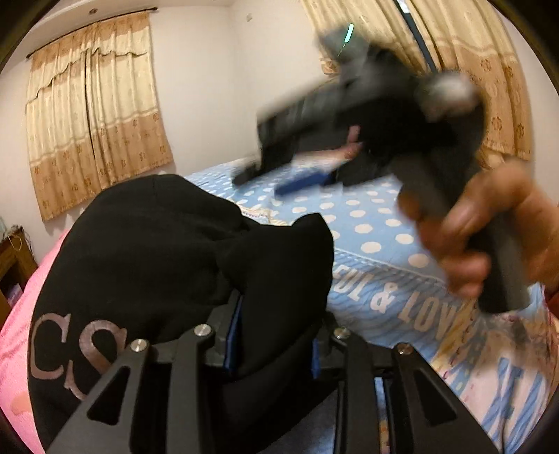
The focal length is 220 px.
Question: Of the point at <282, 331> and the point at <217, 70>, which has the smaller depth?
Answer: The point at <282, 331>.

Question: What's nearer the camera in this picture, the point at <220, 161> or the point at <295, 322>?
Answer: The point at <295, 322>.

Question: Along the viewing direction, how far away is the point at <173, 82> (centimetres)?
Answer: 150 cm.

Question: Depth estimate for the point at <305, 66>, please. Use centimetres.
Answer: 133 cm.

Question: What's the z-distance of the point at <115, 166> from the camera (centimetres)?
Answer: 144 cm.

